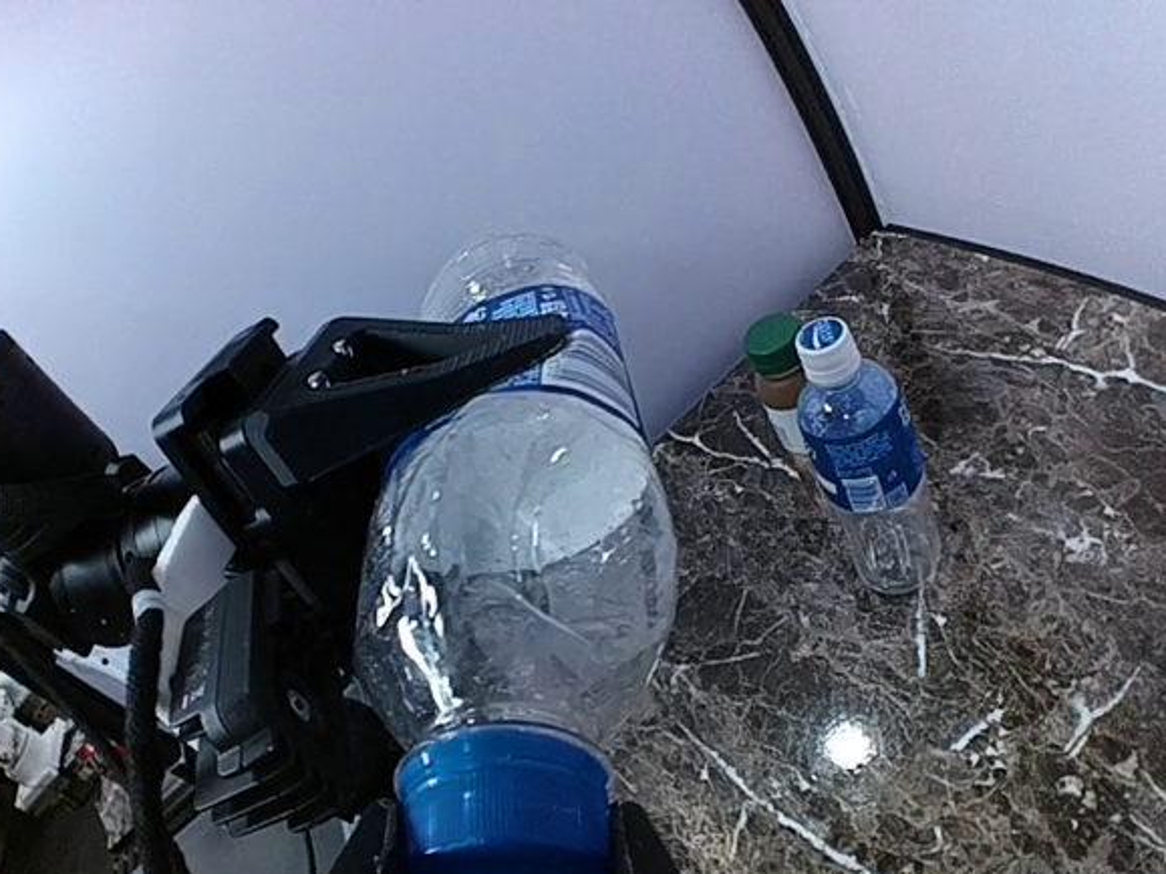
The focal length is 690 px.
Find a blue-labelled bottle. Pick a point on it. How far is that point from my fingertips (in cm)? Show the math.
Where the fingertips would meet: pixel (507, 834), depth ≈ 9.4 cm
Blue-labelled bottle: pixel (516, 605), depth ≈ 11.0 cm
Forward = object depth − fingertip depth = 11.0 − 9.4 = 1.6 cm
Right of the fingertips ≈ 0.1 cm
Down from the fingertips ≈ -3.3 cm
Total distance = √(forward² + right² + down²) = √(1.6² + 0.1² + (-3.3)²) = 3.7 cm
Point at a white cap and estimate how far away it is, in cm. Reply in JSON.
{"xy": [826, 343], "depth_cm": 31.5}
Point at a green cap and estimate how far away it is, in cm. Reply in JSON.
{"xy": [772, 337], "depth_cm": 40.1}
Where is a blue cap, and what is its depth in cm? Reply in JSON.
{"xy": [504, 800], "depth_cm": 8.2}
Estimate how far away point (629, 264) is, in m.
0.65
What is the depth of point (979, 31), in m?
0.38
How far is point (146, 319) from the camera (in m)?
0.51
